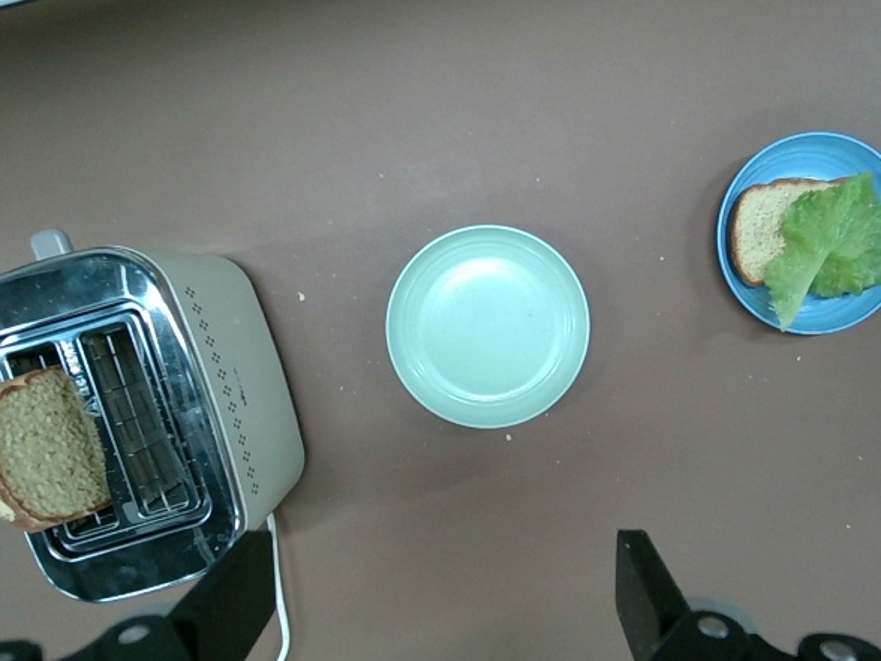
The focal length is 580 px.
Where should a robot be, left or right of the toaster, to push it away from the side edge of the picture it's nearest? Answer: Left.
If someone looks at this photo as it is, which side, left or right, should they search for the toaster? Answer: Left.
